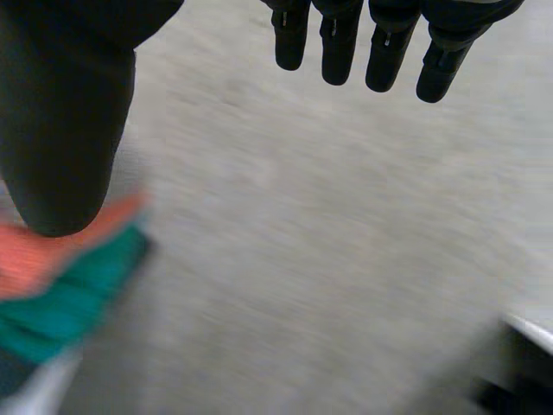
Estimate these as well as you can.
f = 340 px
The depth of the spot at (199, 302) is 73.3 centimeters.
From the viewpoint of this photo, the spot at (316, 130) is 66.7 centimeters away.
The range from the camera to the spot at (326, 354) is 86.2 centimeters.
Taking depth into account, the spot at (551, 162) and the spot at (492, 399) are 72.0 centimeters apart.
By my estimate, the spot at (120, 372) is 74.6 centimeters from the camera.
Looking at the spot at (329, 201) and the spot at (492, 399), what sits nearer the lens is the spot at (329, 201).
The distance separating the spot at (120, 372) and the spot at (326, 354) is roughly 48.6 centimeters.
The spot at (551, 162) appears at a camera distance of 82.6 centimeters.
